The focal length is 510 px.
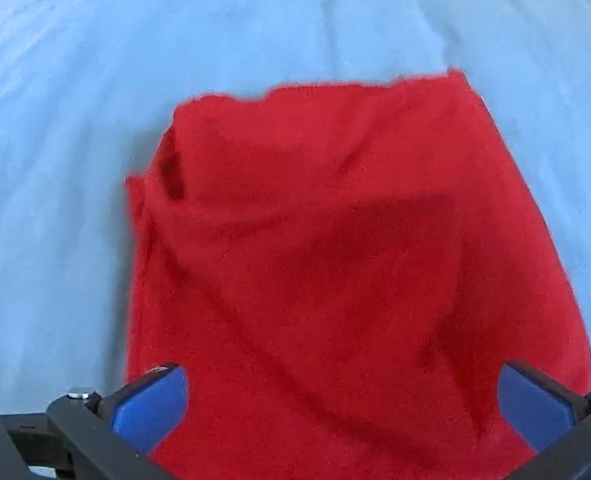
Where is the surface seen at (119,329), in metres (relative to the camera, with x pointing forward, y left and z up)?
(0.226, 0.085, -0.042)

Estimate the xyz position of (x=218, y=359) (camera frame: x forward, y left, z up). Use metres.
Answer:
(0.214, 0.034, -0.052)

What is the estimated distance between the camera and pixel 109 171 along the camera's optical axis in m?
0.288

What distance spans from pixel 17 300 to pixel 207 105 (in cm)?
17.4

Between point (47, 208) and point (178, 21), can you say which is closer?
point (47, 208)

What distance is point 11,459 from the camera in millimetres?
69

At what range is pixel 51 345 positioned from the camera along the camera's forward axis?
216mm

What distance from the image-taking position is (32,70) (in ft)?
1.166

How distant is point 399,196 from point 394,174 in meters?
0.022

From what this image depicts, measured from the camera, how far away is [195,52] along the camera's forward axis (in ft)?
1.218

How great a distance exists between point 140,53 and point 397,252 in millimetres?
267

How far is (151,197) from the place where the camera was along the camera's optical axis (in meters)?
0.265

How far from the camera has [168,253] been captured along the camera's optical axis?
0.812 ft

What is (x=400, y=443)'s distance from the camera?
0.187 metres

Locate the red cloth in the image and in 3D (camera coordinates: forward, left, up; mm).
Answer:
(348,257), at (247, -26, -9)

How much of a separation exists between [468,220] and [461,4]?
0.320 meters

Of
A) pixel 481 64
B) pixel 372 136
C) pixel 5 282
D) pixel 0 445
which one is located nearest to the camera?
pixel 0 445

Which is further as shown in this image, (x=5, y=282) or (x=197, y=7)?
(x=197, y=7)
